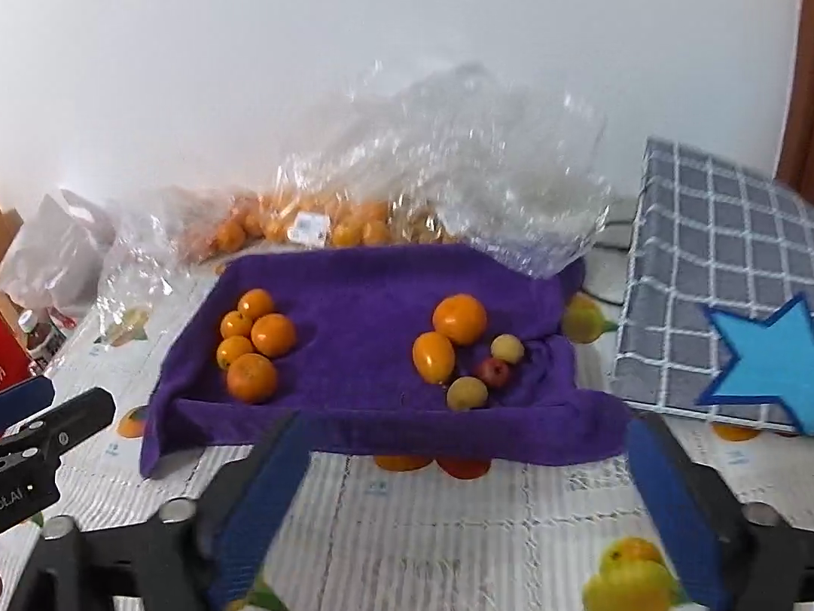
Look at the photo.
(1) How wide should I open the fingers to get around the smooth orange fruit @ 458,315? Round it.
Solution: Roughly 4 centimeters
(2) Say which is nearer to the lens: the purple towel @ 357,308 or the small red fruit @ 495,373.
Solution: The small red fruit
(3) I want to know how far the smooth orange fruit @ 458,315 is from the camera. Round it.
Solution: Roughly 36 centimeters
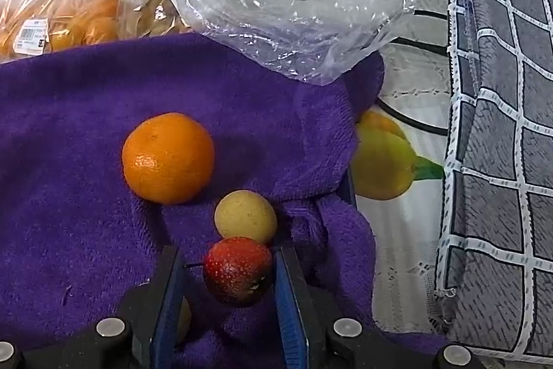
(4) Say which is nearer to the lens: the small red fruit @ 236,268 or the pale yellow fruit @ 243,215.
Solution: The small red fruit
(5) I want to know how far the larger orange @ 169,152 is from the camera. Round it.
Solution: Roughly 15 centimeters
